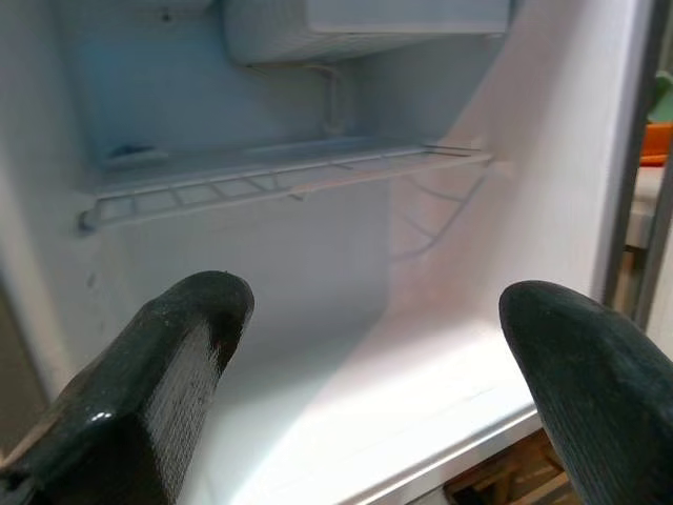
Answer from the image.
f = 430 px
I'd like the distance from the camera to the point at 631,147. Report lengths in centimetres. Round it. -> 29 centimeters
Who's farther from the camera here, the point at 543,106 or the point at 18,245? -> the point at 543,106
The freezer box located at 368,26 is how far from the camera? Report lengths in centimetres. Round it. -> 28 centimeters
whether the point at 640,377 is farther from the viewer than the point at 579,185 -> no
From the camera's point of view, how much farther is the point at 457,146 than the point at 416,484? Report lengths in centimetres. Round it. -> 11 centimeters
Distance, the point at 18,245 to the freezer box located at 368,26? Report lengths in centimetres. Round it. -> 23 centimeters
